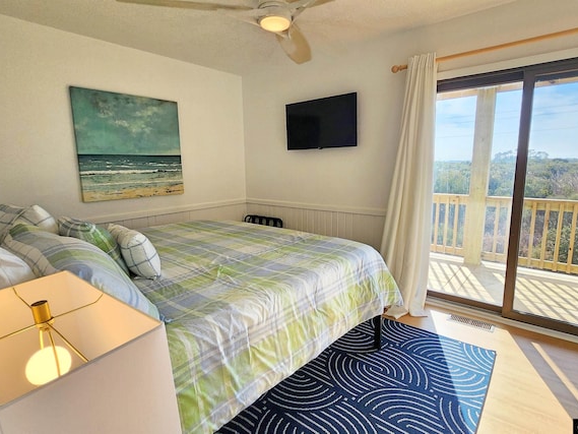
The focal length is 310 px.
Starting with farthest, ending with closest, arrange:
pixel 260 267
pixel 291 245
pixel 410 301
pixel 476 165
pixel 476 165 → pixel 410 301 → pixel 291 245 → pixel 260 267

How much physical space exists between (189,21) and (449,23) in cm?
206

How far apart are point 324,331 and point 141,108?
273 centimetres

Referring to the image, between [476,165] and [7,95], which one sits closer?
[7,95]

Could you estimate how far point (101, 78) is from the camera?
9.31 feet

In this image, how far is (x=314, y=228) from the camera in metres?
3.57

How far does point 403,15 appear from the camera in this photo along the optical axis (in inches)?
93.6

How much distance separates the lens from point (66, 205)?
275 cm

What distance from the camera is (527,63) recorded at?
2.20 m

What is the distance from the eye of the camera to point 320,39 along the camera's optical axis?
2.32 metres

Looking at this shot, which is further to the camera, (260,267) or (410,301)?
(410,301)

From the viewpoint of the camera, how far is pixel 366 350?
7.22 feet

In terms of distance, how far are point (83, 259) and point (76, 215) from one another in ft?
6.62

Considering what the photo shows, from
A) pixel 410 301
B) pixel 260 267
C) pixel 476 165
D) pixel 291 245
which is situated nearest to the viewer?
pixel 260 267

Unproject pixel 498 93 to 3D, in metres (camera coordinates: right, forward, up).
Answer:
(2.02, 2.93, 1.19)

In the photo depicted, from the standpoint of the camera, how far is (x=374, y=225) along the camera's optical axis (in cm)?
307

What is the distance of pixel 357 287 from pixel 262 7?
173 cm

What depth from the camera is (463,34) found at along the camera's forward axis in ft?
7.92

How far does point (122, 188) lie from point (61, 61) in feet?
3.67

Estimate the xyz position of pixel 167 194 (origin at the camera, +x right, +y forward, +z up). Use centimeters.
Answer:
(-129, 337, 24)

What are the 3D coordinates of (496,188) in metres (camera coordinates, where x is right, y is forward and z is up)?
(2.11, 3.10, 0.29)

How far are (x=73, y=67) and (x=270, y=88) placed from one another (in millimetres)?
1918

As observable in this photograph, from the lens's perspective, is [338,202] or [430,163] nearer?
[430,163]
